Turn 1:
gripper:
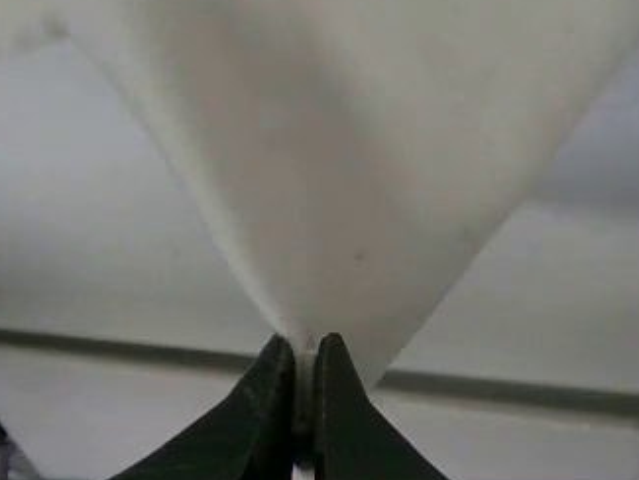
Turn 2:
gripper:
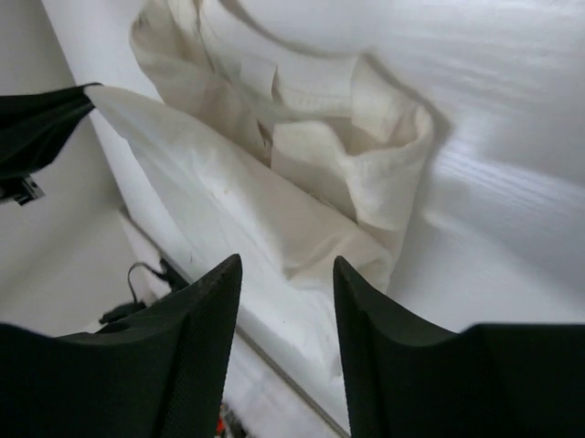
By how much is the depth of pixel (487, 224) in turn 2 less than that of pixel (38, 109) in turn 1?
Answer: 6.3 inches.
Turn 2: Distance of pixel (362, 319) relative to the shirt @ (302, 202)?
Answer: 5.2 inches.
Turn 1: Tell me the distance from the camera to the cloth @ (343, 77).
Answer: 8.5 inches.
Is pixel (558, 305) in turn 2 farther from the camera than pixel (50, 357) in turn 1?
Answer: No.
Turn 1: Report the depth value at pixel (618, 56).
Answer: 7.6 inches.
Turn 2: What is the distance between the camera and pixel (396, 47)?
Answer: 6.1 inches.
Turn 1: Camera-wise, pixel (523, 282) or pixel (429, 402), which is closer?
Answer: Pixel (523, 282).
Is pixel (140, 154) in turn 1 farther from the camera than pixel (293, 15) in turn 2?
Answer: Yes.
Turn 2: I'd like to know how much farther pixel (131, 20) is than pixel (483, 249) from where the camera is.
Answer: 6.3 inches.
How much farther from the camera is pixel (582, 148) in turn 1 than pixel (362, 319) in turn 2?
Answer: 5.1 inches.
